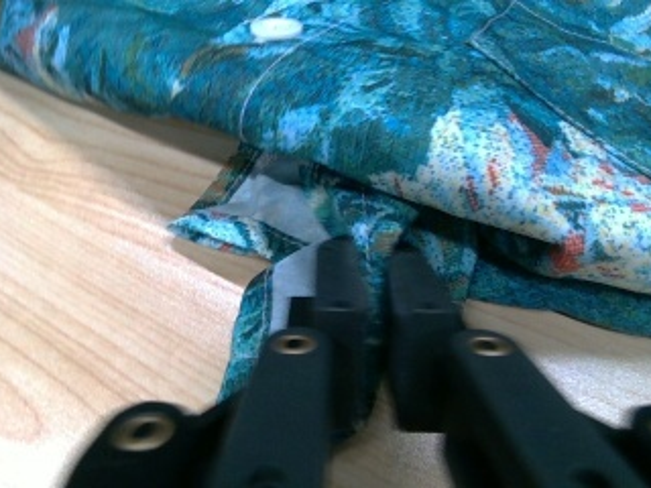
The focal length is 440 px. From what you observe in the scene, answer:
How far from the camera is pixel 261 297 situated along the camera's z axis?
0.09 metres

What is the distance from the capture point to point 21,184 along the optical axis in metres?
0.13

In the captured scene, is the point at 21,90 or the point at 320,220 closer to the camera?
the point at 320,220

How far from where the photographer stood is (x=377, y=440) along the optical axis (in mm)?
98

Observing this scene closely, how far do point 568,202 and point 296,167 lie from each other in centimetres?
6.2

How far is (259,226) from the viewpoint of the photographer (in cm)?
10.2

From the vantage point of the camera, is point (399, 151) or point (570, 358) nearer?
point (399, 151)

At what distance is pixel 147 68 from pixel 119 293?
2.32 inches

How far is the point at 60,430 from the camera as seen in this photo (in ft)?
0.32

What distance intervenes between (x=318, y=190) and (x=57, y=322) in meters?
0.07

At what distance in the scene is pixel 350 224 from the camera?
0.307 feet

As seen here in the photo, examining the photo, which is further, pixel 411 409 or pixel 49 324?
pixel 49 324

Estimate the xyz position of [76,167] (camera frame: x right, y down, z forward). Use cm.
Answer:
(-7.5, -2.3, 13.3)

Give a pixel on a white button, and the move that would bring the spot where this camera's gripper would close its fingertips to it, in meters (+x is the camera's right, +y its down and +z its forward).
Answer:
(273, 29), offset (-0.023, -0.064, 0.006)

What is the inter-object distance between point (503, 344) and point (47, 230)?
119 millimetres

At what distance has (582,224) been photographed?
9.6cm

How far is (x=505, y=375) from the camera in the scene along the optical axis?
0.201 ft

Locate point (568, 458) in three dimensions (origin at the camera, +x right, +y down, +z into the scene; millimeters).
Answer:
(26, 23, 47)
